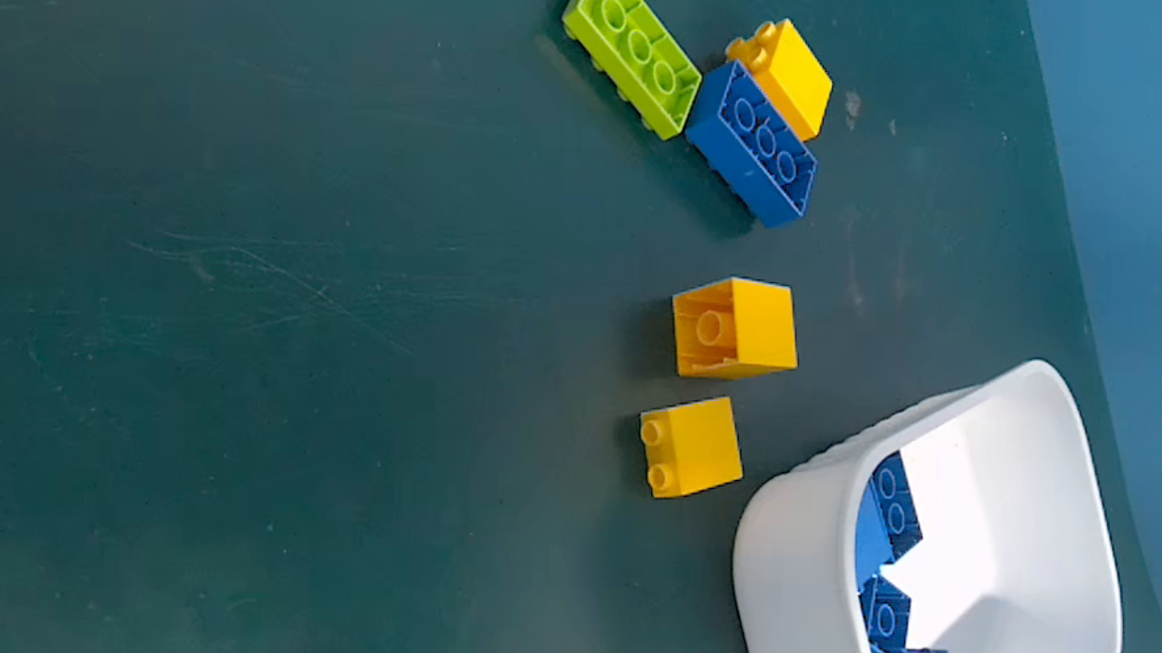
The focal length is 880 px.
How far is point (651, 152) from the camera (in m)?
0.363
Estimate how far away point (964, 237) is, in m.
0.542
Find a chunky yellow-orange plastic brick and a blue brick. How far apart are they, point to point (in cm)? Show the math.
Chunky yellow-orange plastic brick: at (784, 66), depth ~ 37.6 cm
Blue brick: at (739, 131), depth ~ 36.7 cm
Difference in the image plane ~ 3.6 cm
Depth difference = 37.6 - 36.7 = 0.9 cm
Straight-line distance = sqrt(difference in the image plane**2 + depth difference**2) = sqrt(3.6**2 + 0.9**2) = 3.7 cm
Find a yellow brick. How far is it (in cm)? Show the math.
Location: (739, 316)
Edges: (674, 333), (793, 323)
Size in the image = sqrt((793 - 674)**2 + (333 - 323)**2) = 119 px
True size ~ 4.9 cm
Distance = focal length * true size / size in the image = 880 * 4.9 / 119 = 36.2 cm
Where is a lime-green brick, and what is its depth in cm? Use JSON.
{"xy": [625, 38], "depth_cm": 33.6}
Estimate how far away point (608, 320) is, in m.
0.336
